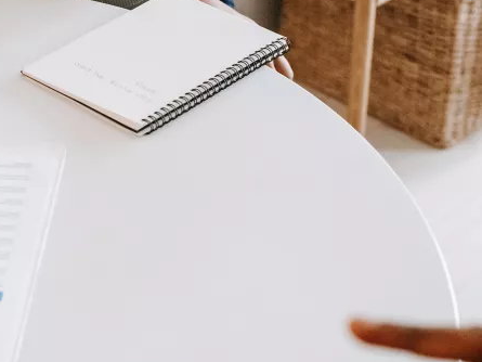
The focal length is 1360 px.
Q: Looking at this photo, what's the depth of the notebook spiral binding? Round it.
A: 4 ft
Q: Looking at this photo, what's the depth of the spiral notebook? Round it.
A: 4 ft
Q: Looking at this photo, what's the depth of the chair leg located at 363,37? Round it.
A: 7 ft
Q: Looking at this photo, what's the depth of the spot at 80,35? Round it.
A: 5 ft
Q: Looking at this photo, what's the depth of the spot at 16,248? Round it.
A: 4 ft
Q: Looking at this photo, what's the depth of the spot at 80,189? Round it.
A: 4 ft
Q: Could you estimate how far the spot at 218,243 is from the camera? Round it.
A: 4 ft
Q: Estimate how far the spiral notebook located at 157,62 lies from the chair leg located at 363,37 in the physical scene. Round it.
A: 3 ft
